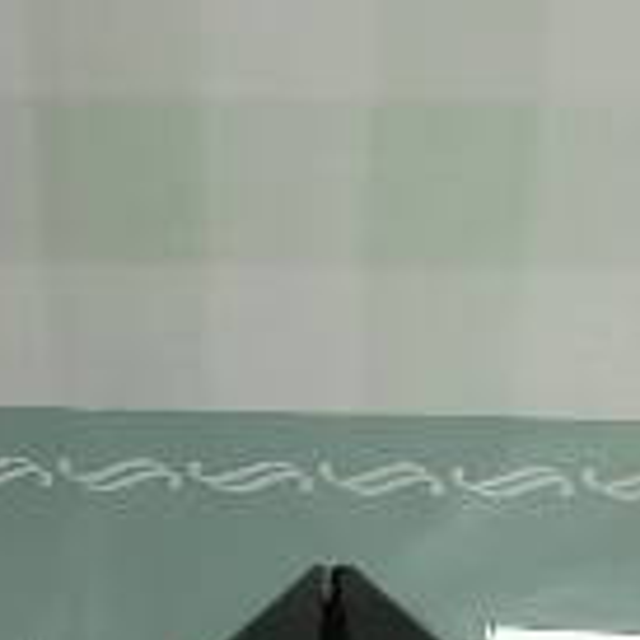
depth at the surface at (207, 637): 30.9 cm
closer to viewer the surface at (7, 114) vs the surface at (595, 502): the surface at (7, 114)
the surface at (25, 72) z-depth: 25.1 cm
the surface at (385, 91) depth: 25.5 cm
